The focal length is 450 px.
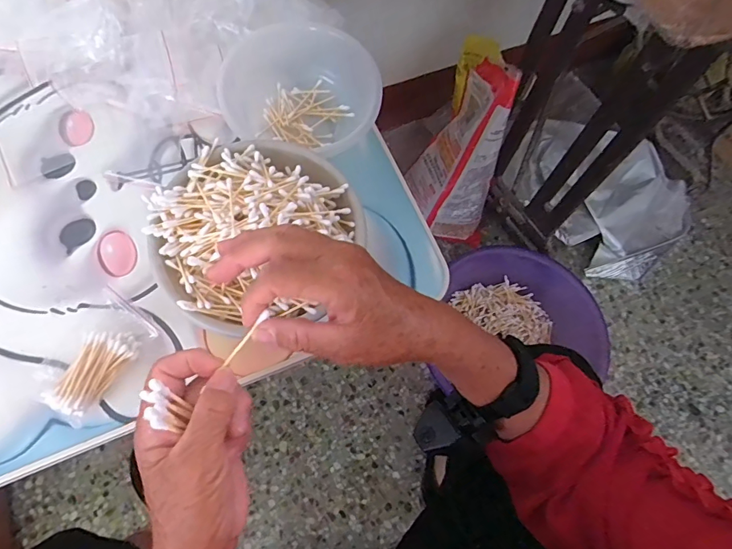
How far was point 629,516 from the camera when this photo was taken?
0.297 m

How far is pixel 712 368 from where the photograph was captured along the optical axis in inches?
39.99

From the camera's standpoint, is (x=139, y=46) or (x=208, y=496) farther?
(x=139, y=46)

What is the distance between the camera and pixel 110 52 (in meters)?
0.506

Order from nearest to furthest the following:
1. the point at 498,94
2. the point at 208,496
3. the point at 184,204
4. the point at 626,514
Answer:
the point at 208,496 < the point at 626,514 < the point at 184,204 < the point at 498,94

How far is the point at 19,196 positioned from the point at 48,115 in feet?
0.357

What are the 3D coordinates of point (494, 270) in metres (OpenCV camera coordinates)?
(0.291, -0.010, 1.005)

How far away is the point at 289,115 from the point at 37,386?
369 mm

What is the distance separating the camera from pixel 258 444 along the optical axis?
0.884 meters

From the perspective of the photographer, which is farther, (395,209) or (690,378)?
(690,378)

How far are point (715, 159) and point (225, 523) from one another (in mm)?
1450

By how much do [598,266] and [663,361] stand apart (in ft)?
0.834

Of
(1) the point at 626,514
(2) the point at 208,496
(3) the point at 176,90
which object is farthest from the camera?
(3) the point at 176,90

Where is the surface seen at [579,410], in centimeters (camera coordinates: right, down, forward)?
(15.9, 10.1, 33.2)

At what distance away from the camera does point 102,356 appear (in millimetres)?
399

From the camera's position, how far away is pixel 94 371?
1.290ft

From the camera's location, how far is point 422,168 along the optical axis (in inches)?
38.23

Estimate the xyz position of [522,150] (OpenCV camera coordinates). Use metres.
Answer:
(0.317, -0.250, 0.899)

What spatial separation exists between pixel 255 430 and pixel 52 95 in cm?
65.7

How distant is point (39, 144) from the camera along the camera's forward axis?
1.650ft

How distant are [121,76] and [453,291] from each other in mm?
737

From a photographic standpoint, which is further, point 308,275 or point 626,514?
point 626,514

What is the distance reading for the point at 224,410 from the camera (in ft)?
0.850
